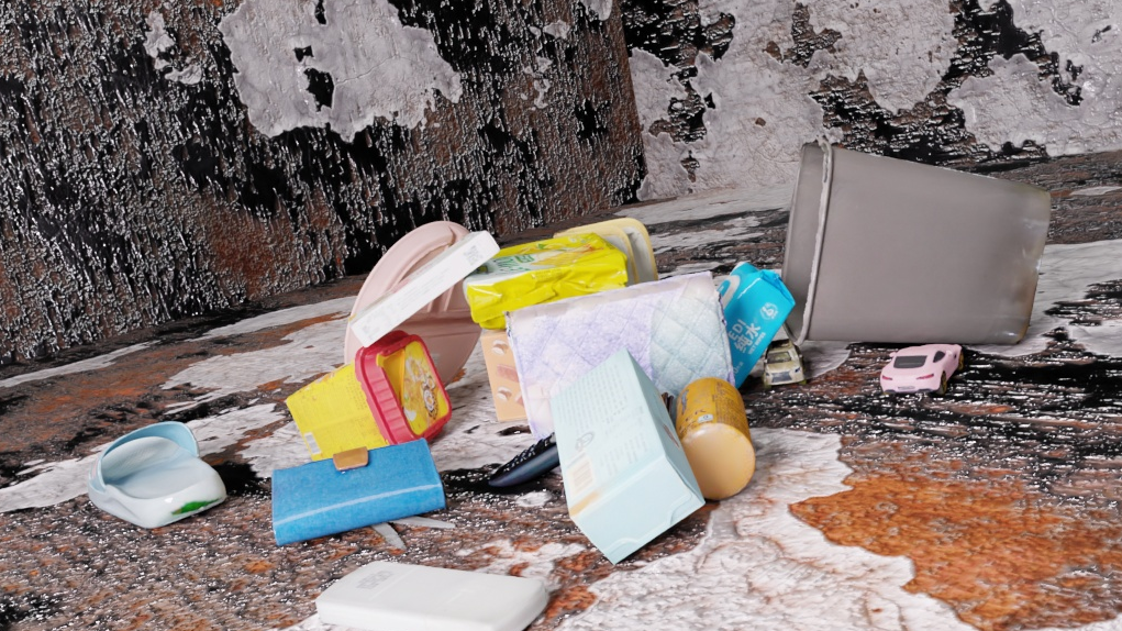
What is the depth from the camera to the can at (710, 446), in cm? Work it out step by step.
Edges: (701, 378), (728, 497)
Physical size across the line of sight ≈ 9.5 cm
Size in pixels = √((728 - 701)² + (497 - 378)²) = 122 px
Focal length ≈ 1010 px
Distance = focal length × physical size / size in pixels = 1010 × 9.5 / 122 = 78.6 cm
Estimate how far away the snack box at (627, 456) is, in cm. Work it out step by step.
Edges: (567, 385), (664, 532)
Physical size across the line of sight ≈ 12.4 cm
Size in pixels = √((664 - 567)² + (532 - 385)²) = 176 px
Distance = focal length × physical size / size in pixels = 1010 × 12.4 / 176 = 71.2 cm
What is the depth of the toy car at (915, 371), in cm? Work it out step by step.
Edges: (883, 367), (957, 368)
Physical size across the line of sight ≈ 6.7 cm
Size in pixels = √((957 - 883)² + (368 - 367)²) = 74 px
Distance = focal length × physical size / size in pixels = 1010 × 6.7 / 74 = 91.4 cm
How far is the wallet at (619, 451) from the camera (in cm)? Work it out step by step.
Edges: (562, 475), (662, 427)
Physical size across the line of sight ≈ 9.0 cm
Size in pixels = √((662 - 562)² + (475 - 427)²) = 111 px
Distance = focal length × physical size / size in pixels = 1010 × 9.0 / 111 = 81.9 cm
